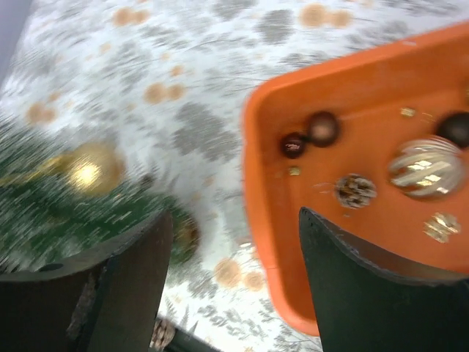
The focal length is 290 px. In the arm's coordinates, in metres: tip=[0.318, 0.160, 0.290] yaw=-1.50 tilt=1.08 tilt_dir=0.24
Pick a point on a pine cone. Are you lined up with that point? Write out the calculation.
Pine cone: pixel (355, 191)
Spot straight below the gripper: (289, 225)
Offset right in the picture ≈ 0.082 m
Offset up in the picture ≈ 0.040 m
Picture right, in the arm's axes = (cos(yaw), sin(yaw)) = (cos(-1.50), sin(-1.50)) = (0.071, -0.997)
Picture up, in the arm's axes = (-sin(yaw), cos(yaw)) = (0.997, 0.071)
Move = offset right * picture right + offset up * picture up = 0.082 * (0.071, -0.997) + 0.040 * (0.997, 0.071) = (0.046, -0.079) m
Goal = tip + move = (0.318, 0.160) + (0.046, -0.079) = (0.364, 0.081) m
Length of the move = sqrt(0.046^2 + (-0.079)^2) = 0.091 m
Lined up (within 0.02 m)? 0.091 >= 0.02, so no
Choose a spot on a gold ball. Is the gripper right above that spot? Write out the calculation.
Gold ball: pixel (427, 169)
Spot straight below the gripper: (289, 225)
Offset right in the picture ≈ 0.152 m
Offset up in the picture ≈ 0.056 m
Picture right, in the arm's axes = (cos(yaw), sin(yaw)) = (cos(-1.50), sin(-1.50)) = (0.071, -0.997)
Picture up, in the arm's axes = (-sin(yaw), cos(yaw)) = (0.997, 0.071)
Move = offset right * picture right + offset up * picture up = 0.152 * (0.071, -0.997) + 0.056 * (0.997, 0.071) = (0.067, -0.148) m
Goal = tip + move = (0.318, 0.160) + (0.067, -0.148) = (0.385, 0.012) m
Length of the move = sqrt(0.067^2 + (-0.148)^2) = 0.162 m
Lined up (within 0.02 m)? 0.162 >= 0.02, so no
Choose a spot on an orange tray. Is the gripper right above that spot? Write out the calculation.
Orange tray: pixel (419, 73)
Spot straight below the gripper: (289, 225)
Offset right in the picture ≈ 0.159 m
Offset up in the picture ≈ 0.170 m
Picture right, in the arm's axes = (cos(yaw), sin(yaw)) = (cos(-1.50), sin(-1.50)) = (0.071, -0.997)
Picture up, in the arm's axes = (-sin(yaw), cos(yaw)) = (0.997, 0.071)
Move = offset right * picture right + offset up * picture up = 0.159 * (0.071, -0.997) + 0.170 * (0.997, 0.071) = (0.181, -0.146) m
Goal = tip + move = (0.318, 0.160) + (0.181, -0.146) = (0.499, 0.014) m
Length of the move = sqrt(0.181^2 + (-0.146)^2) = 0.233 m
Lined up (within 0.02 m)? 0.233 >= 0.02, so no
